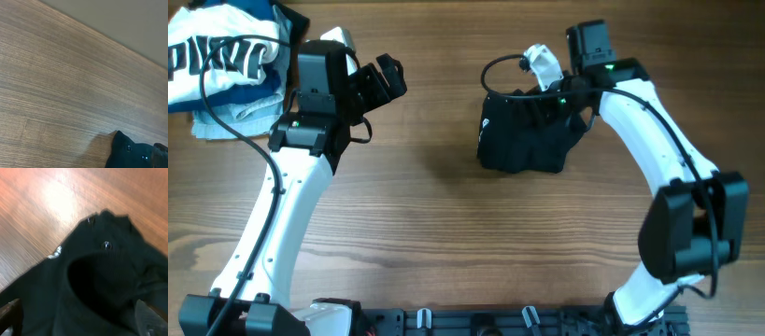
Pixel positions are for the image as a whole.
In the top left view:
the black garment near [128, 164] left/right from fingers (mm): right 124
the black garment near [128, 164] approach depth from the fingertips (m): 0.186
